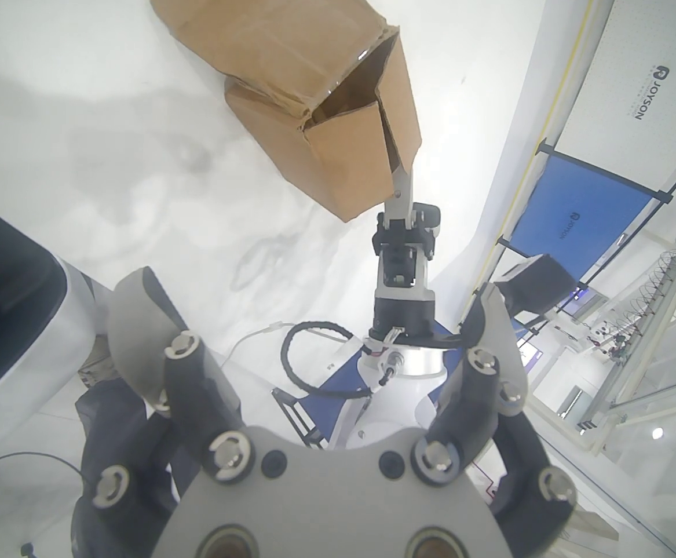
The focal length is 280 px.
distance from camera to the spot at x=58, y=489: 1.14 metres
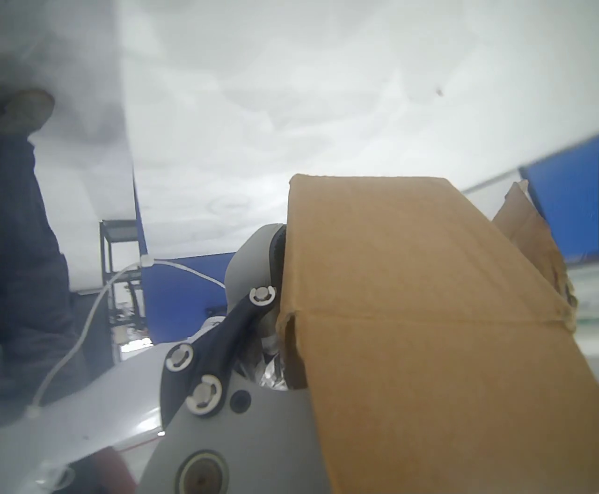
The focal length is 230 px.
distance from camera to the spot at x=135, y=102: 0.12 metres
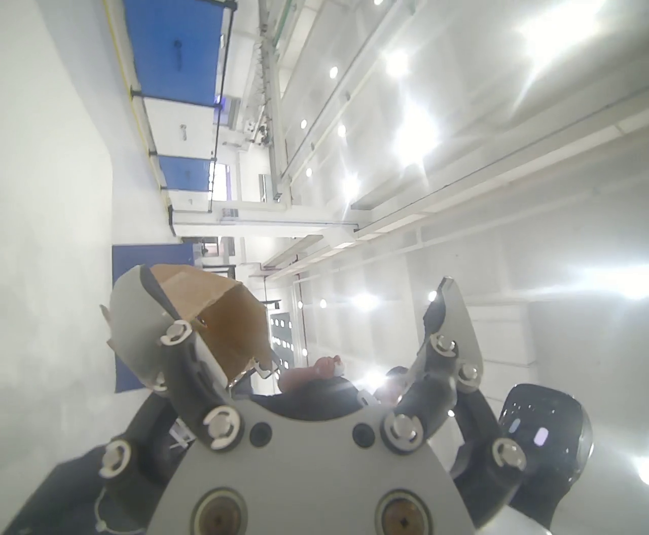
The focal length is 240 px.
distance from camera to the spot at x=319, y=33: 6.57 metres
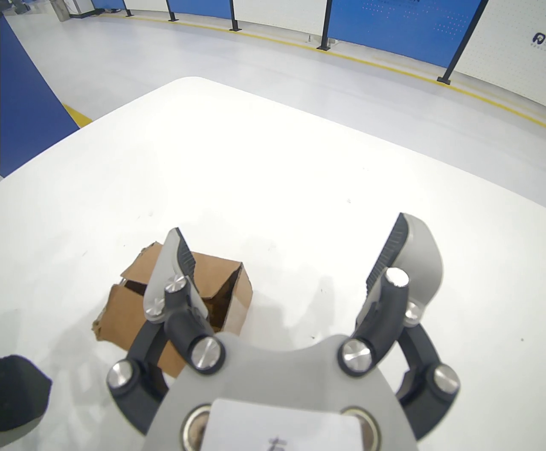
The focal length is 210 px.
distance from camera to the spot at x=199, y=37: 2.75 metres
